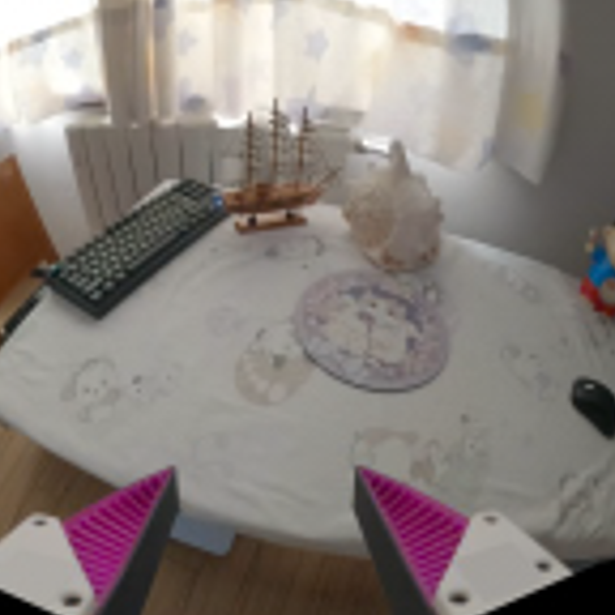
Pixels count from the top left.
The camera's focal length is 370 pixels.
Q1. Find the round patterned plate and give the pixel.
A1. (373, 322)

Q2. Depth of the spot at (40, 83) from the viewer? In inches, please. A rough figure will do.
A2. approx. 30 in

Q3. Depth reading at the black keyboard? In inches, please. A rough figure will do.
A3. approx. 21 in

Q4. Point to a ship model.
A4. (279, 164)

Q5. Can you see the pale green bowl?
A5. no

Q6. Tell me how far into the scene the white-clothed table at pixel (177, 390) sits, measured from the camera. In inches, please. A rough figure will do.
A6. approx. 16 in

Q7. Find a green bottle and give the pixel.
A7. no green bottle visible

